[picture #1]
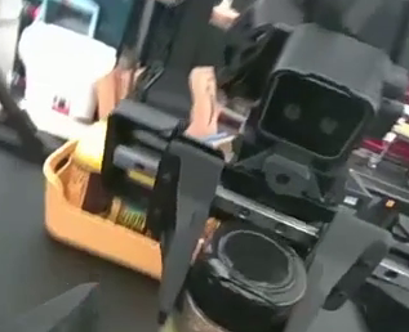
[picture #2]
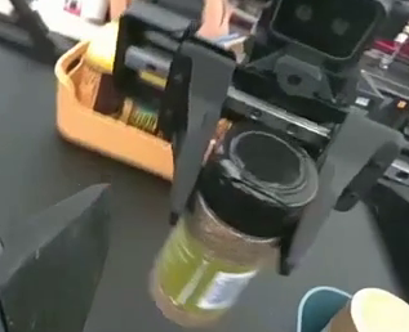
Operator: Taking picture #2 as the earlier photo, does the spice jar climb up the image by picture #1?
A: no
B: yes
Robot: A
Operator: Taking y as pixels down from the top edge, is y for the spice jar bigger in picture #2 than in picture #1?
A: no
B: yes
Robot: A
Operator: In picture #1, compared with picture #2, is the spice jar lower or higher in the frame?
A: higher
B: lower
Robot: B
